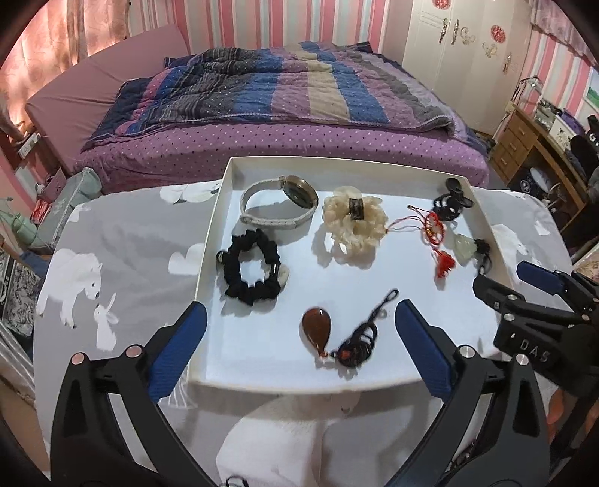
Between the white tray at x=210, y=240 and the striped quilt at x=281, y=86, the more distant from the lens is the striped quilt.
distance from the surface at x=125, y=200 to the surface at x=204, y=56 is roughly 157.4 centimetres
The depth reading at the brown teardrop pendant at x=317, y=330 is 17.8 centimetres.
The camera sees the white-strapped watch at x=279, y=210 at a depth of 25.4 centimetres.
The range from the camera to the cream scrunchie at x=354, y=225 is 23.5 centimetres.
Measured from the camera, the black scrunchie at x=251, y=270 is 21.4 centimetres away.
